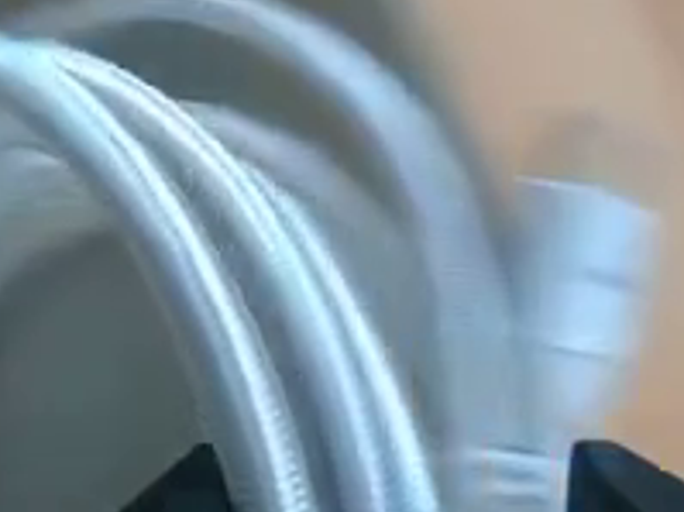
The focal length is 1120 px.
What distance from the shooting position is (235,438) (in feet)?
0.33

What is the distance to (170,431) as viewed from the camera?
0.694 ft

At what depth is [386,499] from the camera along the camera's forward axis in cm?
10.2

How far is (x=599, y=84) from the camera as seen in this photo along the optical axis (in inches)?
9.72

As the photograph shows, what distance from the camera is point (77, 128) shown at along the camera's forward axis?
0.12 meters

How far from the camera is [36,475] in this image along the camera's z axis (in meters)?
0.21

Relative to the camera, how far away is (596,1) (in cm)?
24.9

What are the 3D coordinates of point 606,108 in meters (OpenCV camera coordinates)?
(0.057, -0.032, 0.246)

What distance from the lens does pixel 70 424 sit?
0.21 meters
